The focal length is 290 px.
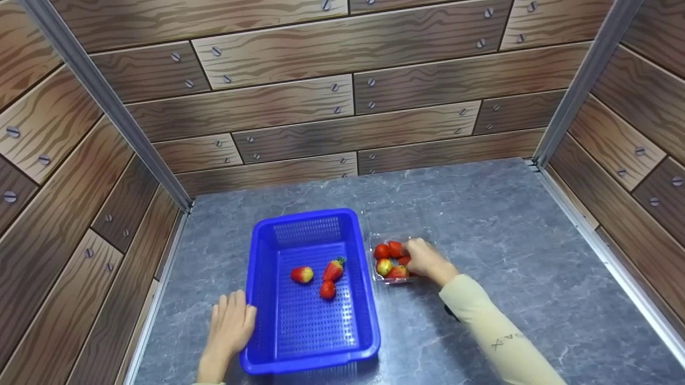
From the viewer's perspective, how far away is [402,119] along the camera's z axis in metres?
0.822

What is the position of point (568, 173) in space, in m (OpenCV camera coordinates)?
(0.711, -0.038, 0.873)

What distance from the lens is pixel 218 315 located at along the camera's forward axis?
0.581m

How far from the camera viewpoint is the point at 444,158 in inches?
37.59

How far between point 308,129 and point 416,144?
13.10 inches

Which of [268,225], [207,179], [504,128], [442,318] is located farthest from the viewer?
[207,179]

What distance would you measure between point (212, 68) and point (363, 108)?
38.6 centimetres

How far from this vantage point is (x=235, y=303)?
1.969ft

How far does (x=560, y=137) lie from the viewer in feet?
2.864

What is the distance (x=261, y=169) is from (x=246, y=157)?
71 mm

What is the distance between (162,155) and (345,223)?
58.2 centimetres

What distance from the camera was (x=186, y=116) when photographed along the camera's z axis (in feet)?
2.549

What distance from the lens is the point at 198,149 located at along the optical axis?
86.3 cm

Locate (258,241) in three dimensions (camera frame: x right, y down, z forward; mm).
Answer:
(-180, 135, 715)

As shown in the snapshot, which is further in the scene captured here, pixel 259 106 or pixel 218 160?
pixel 218 160

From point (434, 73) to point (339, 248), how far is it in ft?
1.686

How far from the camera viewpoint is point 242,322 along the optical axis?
1.834 ft

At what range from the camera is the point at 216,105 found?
2.483 ft

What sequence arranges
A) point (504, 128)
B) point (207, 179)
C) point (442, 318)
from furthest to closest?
1. point (207, 179)
2. point (504, 128)
3. point (442, 318)

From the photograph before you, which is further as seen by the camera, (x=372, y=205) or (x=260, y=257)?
(x=372, y=205)

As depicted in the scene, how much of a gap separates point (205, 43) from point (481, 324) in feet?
2.516

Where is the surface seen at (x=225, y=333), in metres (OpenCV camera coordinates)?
(-0.197, 0.274, 0.541)

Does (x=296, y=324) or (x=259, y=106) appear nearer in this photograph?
(x=296, y=324)
